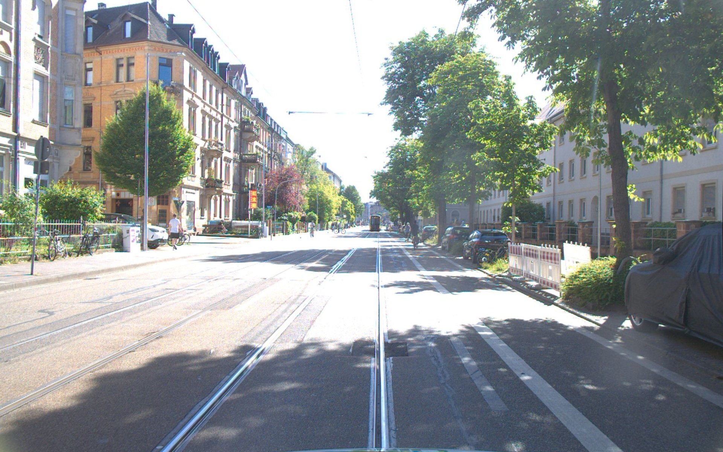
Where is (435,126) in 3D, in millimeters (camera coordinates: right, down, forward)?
(3688, -4997, 33187)

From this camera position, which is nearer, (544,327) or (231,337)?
(231,337)

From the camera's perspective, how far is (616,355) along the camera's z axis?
7.71 m

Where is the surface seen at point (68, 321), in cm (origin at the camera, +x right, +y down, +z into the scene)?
(-461, 146, 937)

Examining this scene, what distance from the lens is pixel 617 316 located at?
11214 millimetres

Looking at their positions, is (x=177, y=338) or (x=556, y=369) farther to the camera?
(x=177, y=338)

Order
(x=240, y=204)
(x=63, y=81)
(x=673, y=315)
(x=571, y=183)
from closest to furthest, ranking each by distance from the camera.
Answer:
(x=673, y=315), (x=63, y=81), (x=571, y=183), (x=240, y=204)

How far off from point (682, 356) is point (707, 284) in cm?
96

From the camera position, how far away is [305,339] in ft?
26.7

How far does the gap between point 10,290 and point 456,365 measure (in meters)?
11.6

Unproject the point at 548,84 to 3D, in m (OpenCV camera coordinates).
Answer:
(4.06, -2.95, 13.60)

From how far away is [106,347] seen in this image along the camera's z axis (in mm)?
7456

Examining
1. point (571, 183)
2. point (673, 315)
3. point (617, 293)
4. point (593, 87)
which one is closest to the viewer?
point (673, 315)

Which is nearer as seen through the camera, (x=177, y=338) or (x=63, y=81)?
(x=177, y=338)

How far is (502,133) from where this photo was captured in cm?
2193

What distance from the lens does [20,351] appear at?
720 centimetres

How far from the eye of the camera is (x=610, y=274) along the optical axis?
12.1 metres

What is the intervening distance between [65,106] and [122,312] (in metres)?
26.5

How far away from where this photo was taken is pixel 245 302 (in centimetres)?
1160

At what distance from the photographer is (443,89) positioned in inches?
1292

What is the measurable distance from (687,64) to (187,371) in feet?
29.4

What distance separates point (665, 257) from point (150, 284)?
11452 mm

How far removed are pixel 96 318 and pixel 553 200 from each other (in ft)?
154
